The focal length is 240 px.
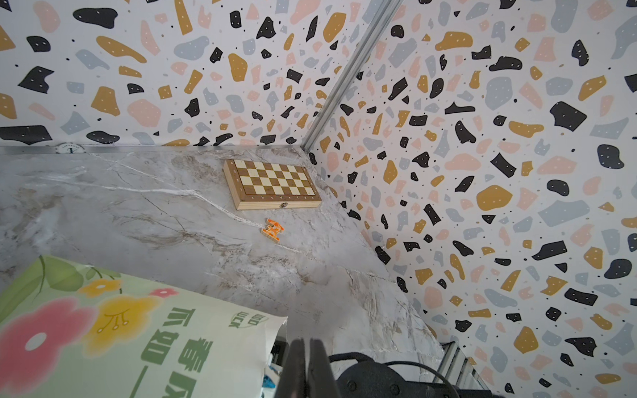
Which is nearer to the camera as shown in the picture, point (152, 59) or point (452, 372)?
point (152, 59)

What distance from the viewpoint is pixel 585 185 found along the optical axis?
0.503 m

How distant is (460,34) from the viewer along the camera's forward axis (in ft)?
1.951

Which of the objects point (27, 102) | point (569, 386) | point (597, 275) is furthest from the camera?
point (569, 386)

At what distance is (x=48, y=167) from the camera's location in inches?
15.14

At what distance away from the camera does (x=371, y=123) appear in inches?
29.45

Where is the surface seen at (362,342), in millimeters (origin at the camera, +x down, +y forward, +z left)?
(284, 499, -91)

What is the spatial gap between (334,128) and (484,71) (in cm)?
40.9

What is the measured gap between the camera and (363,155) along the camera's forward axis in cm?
77.5

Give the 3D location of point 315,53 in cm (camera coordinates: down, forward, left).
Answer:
(-33.8, 64.2, 0.9)

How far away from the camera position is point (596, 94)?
486 mm

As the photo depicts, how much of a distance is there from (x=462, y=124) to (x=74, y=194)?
78.8cm

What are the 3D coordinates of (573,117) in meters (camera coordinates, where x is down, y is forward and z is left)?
(-0.145, 0.505, -0.494)

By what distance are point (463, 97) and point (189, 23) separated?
1.936 feet

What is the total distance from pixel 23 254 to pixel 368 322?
0.588 meters

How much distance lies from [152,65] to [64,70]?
4.75 inches

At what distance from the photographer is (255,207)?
0.556m

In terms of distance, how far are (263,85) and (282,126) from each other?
160 millimetres

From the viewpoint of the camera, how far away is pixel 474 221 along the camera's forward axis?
0.617 m

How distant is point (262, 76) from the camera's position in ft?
1.952

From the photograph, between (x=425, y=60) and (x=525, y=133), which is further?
(x=425, y=60)

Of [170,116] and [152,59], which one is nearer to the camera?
[152,59]

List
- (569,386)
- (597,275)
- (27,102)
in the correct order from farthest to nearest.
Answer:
(569,386) → (597,275) → (27,102)
